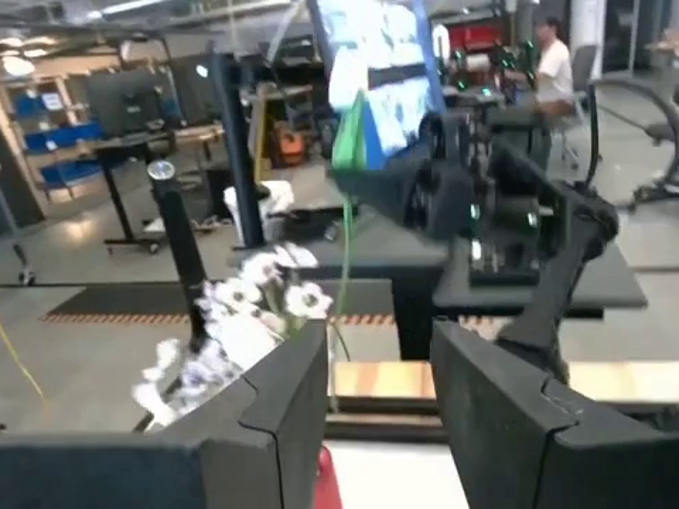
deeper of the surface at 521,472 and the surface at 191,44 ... the surface at 191,44
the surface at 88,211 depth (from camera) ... 5.3 metres
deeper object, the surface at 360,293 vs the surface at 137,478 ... the surface at 360,293
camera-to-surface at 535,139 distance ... 0.4 metres
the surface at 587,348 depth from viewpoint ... 2.0 metres
